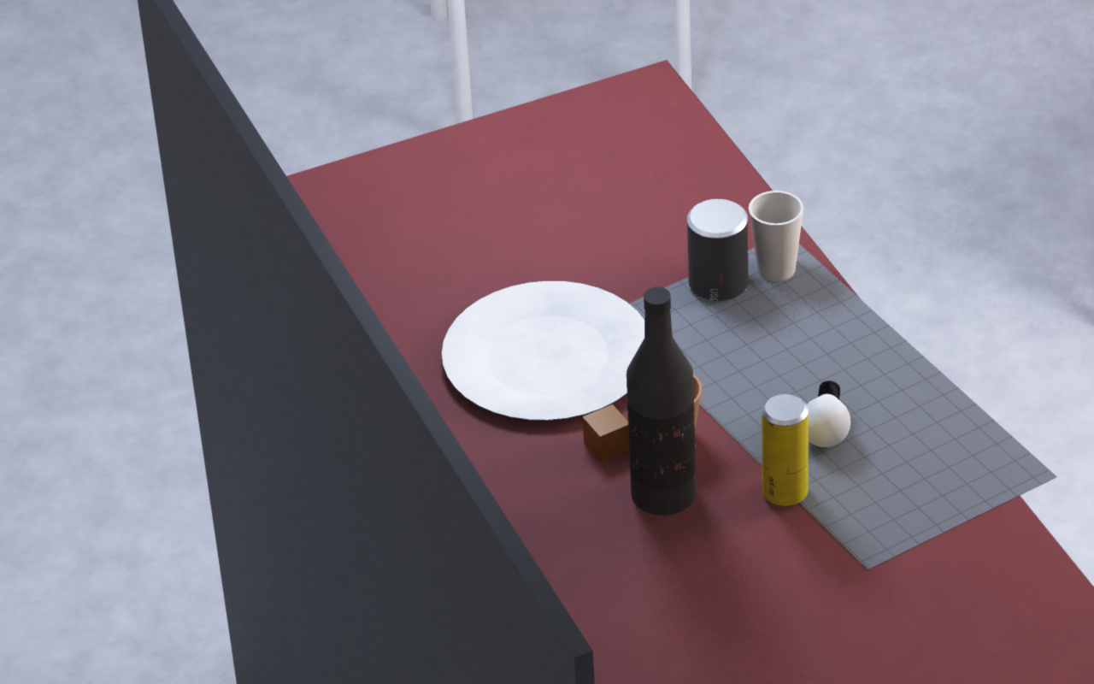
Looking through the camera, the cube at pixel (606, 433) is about 14.0 feet away.
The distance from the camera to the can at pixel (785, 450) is 13.7 feet.
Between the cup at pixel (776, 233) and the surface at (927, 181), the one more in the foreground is the cup at pixel (776, 233).
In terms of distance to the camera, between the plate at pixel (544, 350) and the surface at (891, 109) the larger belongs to the surface at (891, 109).
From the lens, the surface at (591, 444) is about 14.1 feet away.
